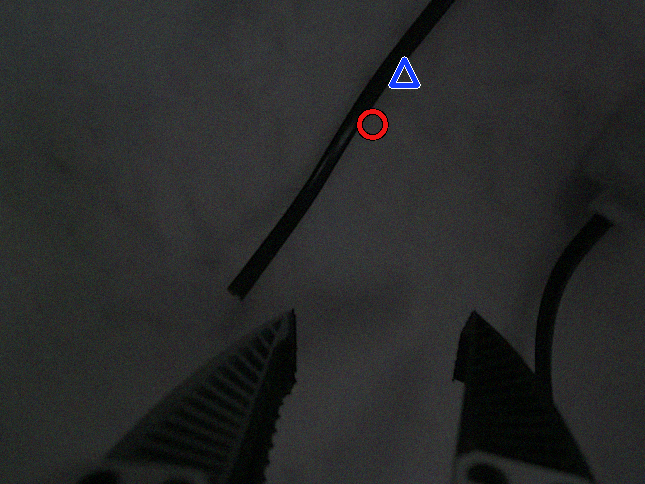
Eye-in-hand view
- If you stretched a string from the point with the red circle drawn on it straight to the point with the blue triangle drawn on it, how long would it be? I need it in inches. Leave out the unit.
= 0.6
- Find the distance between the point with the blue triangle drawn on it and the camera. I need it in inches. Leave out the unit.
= 4.8
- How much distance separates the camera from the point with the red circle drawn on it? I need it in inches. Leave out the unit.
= 4.9
